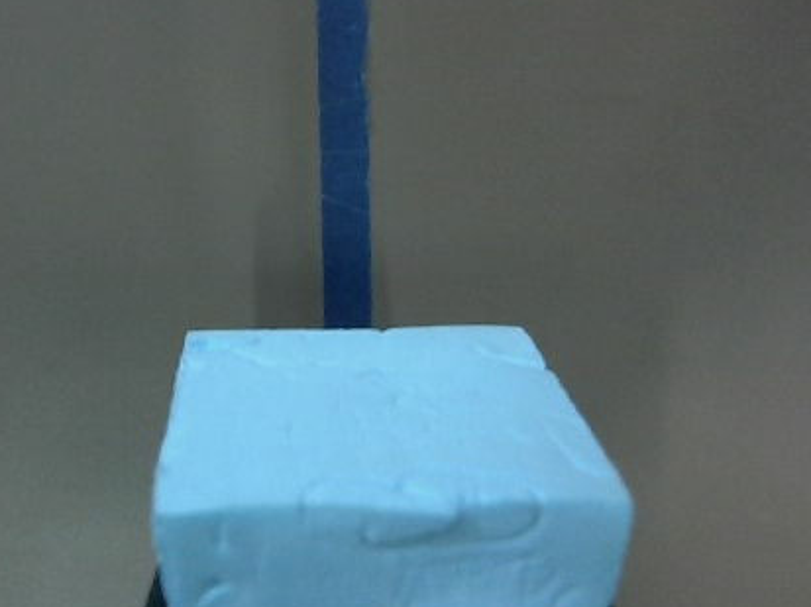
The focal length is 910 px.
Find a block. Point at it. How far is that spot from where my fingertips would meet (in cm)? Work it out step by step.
Where the fingertips would meet: at (363, 586), depth ~ 16.0 cm
Block: at (395, 513), depth ~ 11.2 cm
Ahead = object depth - fingertip depth = 11.2 - 16.0 = -4.8 cm
Right of the fingertips ~ 0.0 cm
Down from the fingertips ~ -2.6 cm
Total distance = sqrt(ahead**2 + right**2 + down**2) = sqrt((-4.8)**2 + 0.0**2 + (-2.6)**2) = 5.5 cm
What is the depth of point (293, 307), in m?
0.19
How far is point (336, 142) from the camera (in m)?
0.18
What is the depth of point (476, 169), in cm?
18.3
